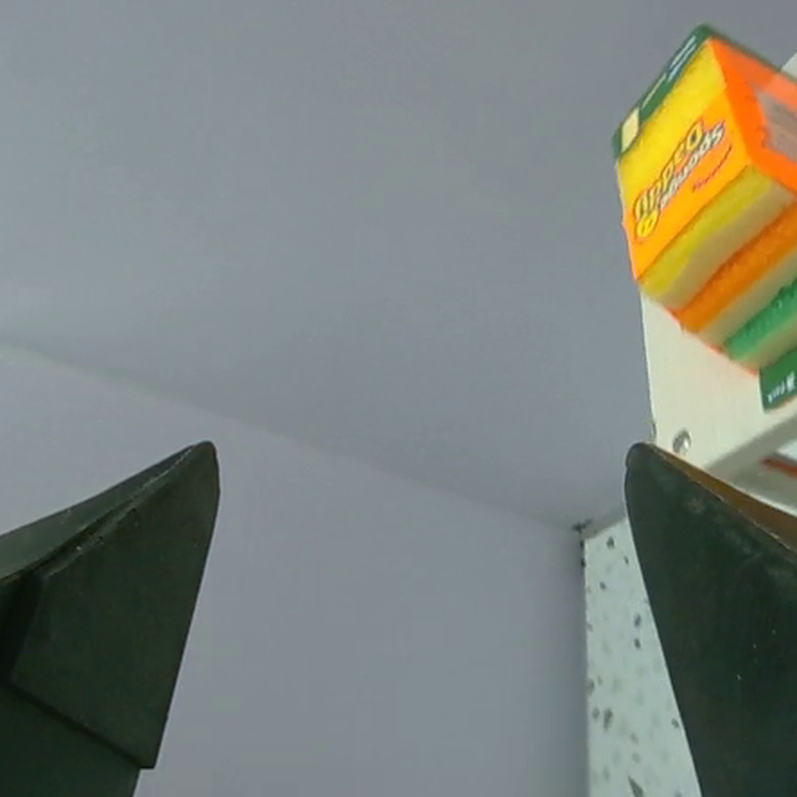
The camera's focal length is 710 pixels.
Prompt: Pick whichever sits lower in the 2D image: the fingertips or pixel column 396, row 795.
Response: Pixel column 396, row 795

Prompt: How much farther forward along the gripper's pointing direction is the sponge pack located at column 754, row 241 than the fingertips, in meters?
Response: About 0.135 m

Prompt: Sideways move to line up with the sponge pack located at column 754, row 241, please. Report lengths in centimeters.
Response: Right 13.0 cm

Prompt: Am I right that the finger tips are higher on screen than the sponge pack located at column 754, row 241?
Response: No

